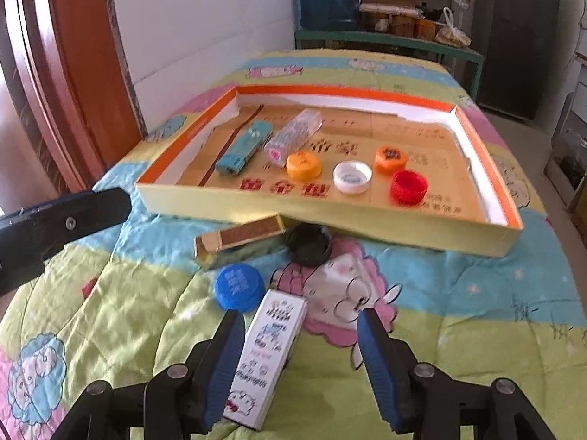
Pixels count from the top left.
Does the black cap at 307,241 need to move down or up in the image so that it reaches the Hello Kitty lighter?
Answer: Down
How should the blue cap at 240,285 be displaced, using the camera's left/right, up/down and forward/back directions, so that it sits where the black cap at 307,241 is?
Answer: Right 0.039 m, up 0.026 m and forward 0.024 m
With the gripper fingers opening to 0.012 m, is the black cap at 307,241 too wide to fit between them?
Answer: Yes
